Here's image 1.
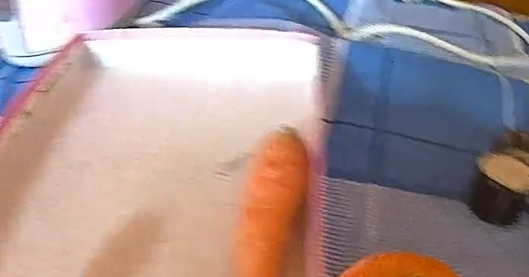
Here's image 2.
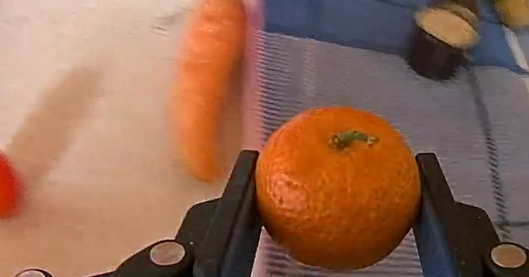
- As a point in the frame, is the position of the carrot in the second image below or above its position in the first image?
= above
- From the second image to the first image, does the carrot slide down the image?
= yes
